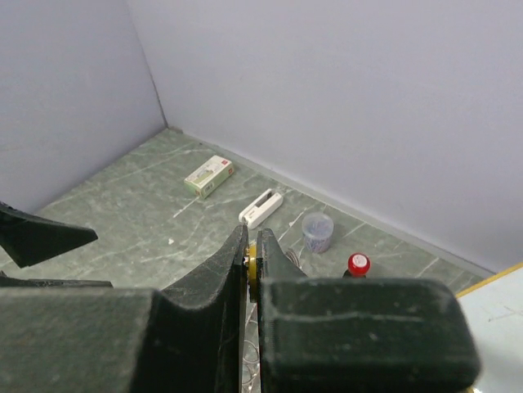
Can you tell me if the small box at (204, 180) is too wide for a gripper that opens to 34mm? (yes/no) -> Yes
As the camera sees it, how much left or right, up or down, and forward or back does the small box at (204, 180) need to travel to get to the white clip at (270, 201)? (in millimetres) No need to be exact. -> right 148, down 46, back 41
